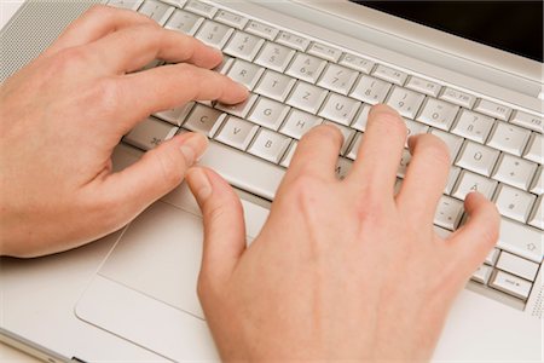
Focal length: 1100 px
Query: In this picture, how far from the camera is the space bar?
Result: Around 0.576 metres.
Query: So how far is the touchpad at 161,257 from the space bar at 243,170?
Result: Around 0.063 metres.
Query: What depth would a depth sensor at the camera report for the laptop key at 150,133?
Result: Around 0.588 metres.
